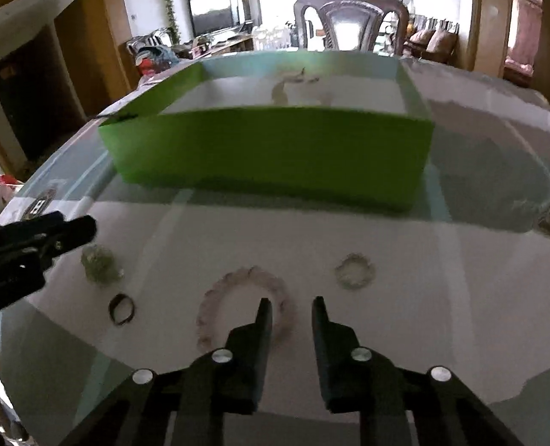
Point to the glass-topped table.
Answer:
(487, 285)

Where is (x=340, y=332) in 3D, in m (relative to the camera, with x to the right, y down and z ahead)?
(0.022, 0.038, 0.084)

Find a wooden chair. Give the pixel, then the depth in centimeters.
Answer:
(353, 18), 75.2 centimeters

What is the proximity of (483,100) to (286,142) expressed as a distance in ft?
1.418

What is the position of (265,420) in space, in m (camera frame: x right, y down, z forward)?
(-0.006, 0.093, 0.099)

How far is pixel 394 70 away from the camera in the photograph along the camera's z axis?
0.860 ft

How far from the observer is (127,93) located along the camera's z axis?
103.19 inches

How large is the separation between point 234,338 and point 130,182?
0.230m

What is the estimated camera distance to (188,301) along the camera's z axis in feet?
0.490

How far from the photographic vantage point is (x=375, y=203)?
6.99 inches

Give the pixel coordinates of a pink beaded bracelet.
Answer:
(244, 307)

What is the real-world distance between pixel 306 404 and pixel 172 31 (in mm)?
4337

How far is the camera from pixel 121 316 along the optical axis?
0.478 feet

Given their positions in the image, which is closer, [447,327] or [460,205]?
[447,327]

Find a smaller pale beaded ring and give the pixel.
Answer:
(355, 270)

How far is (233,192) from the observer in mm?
212

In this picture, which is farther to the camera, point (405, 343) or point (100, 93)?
point (100, 93)

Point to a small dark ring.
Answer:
(120, 308)

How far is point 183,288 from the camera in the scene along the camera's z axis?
6.16 inches

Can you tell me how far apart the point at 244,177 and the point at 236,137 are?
0.036 meters

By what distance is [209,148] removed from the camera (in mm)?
183

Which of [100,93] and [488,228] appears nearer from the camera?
[488,228]
